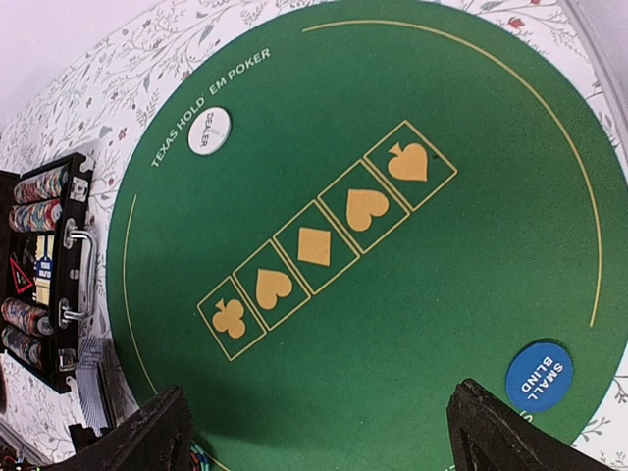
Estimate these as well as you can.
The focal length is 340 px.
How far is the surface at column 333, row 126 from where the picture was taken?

Around 25.1cm.

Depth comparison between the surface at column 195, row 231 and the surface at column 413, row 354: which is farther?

The surface at column 195, row 231.

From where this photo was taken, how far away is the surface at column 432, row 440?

Around 19.0cm.

